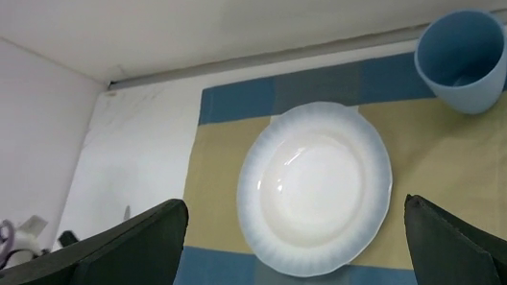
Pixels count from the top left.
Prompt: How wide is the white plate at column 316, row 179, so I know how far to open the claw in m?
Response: 0.203 meters

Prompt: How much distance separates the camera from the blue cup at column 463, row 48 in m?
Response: 0.380 meters

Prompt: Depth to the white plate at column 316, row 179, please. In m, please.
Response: 0.474 meters

